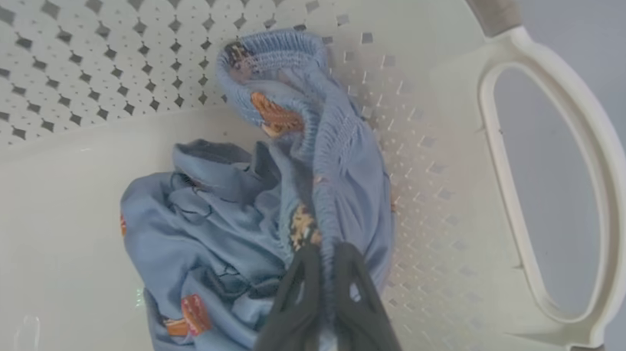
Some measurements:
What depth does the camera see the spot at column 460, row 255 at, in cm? Approximately 13.8 cm.
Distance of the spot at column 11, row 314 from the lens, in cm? Approximately 19.2 cm.
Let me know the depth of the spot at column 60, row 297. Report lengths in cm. Approximately 20.0 cm.
